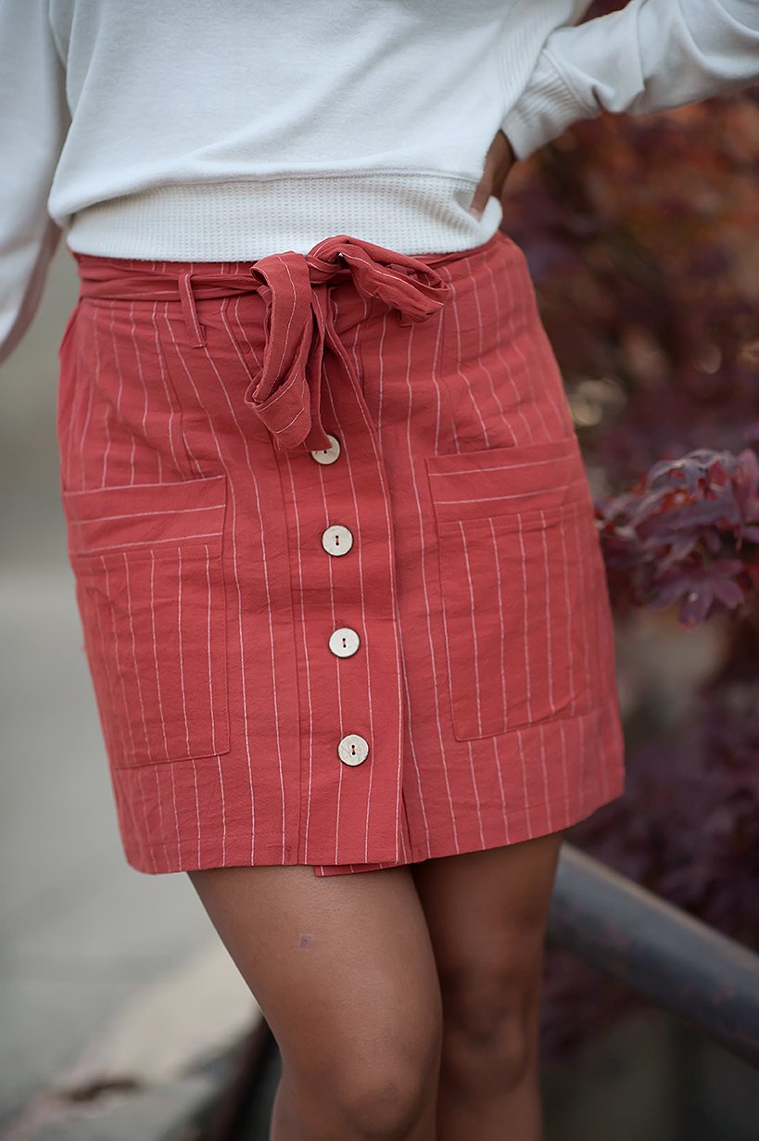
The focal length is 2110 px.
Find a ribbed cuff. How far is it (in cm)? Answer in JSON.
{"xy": [542, 109], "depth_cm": 160.9}
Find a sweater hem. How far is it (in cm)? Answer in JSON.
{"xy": [285, 216], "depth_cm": 148.9}
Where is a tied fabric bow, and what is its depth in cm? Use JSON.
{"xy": [311, 321], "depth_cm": 144.9}
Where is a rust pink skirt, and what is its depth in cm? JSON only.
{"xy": [331, 556], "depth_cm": 148.0}
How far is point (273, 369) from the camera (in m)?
1.428
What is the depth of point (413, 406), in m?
1.503
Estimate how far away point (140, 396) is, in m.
1.501
